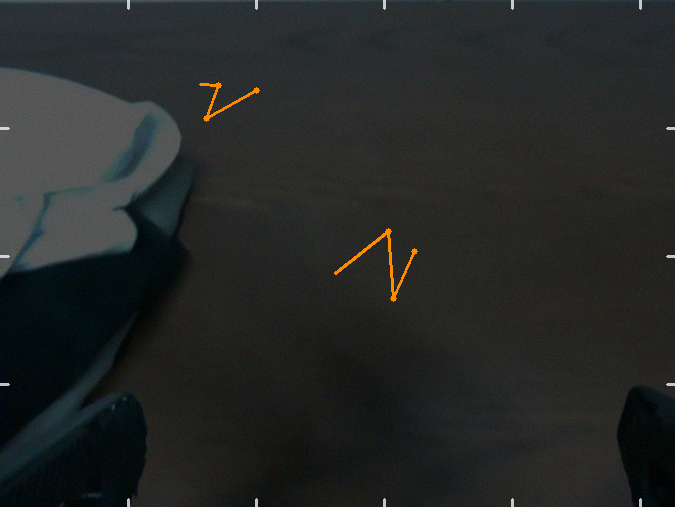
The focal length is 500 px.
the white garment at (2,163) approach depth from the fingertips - 169 millimeters
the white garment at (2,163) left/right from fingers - left by 186 millimeters
